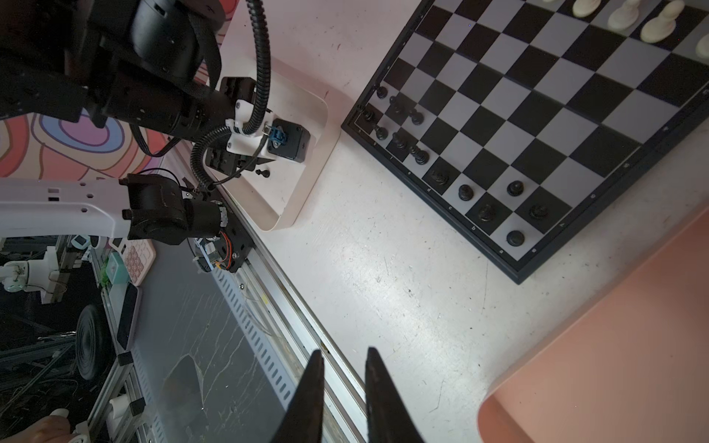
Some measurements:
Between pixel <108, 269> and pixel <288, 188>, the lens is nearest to pixel <288, 188>.
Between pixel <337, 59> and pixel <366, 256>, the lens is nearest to pixel <366, 256>.
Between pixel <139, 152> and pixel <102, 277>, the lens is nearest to pixel <139, 152>.
